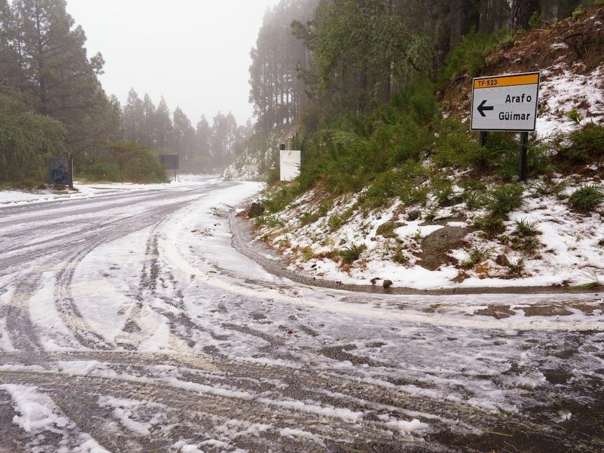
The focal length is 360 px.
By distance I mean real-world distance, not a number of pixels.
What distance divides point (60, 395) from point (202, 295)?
1836mm

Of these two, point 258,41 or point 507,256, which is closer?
point 507,256

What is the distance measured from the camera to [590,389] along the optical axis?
1986mm

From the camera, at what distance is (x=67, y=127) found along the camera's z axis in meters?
30.3

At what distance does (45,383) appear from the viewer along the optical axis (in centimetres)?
230

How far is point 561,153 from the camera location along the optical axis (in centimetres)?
555

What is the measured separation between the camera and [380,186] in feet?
22.0

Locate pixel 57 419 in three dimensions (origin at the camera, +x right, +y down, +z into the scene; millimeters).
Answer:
(-1292, 1019, 1966)

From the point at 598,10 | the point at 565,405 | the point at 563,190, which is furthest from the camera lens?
the point at 598,10

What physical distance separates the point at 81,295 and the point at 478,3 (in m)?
13.7

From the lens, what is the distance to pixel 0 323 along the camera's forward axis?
324 cm

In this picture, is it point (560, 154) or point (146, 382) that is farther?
point (560, 154)

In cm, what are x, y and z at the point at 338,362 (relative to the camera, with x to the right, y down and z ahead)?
(25, 92, 246)

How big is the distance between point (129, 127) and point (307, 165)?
81.5 meters

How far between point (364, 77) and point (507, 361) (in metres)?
18.9

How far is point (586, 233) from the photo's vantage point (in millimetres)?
4362

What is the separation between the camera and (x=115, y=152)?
35128 mm

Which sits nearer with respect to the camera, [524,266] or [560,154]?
[524,266]

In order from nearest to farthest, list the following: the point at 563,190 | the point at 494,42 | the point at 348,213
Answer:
the point at 563,190, the point at 348,213, the point at 494,42

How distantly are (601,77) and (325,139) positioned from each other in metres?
8.64

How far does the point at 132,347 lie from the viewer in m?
2.77

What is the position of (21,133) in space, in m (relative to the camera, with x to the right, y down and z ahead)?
(-13.88, -4.60, 18.49)

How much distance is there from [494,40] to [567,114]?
468cm
